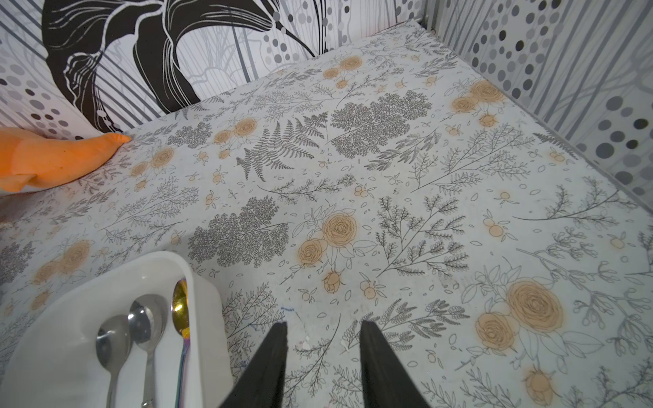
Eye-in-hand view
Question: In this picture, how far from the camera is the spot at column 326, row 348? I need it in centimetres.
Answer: Roughly 20.5 cm.

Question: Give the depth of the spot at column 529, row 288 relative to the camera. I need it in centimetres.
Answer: I'd say 19.8 cm.

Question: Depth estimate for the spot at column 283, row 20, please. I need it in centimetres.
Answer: Somewhere near 39.2 cm.

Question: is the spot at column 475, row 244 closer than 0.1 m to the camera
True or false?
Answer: false

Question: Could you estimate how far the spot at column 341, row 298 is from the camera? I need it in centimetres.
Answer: Looks like 22.2 cm.

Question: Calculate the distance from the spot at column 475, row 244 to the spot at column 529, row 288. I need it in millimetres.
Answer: 50 mm

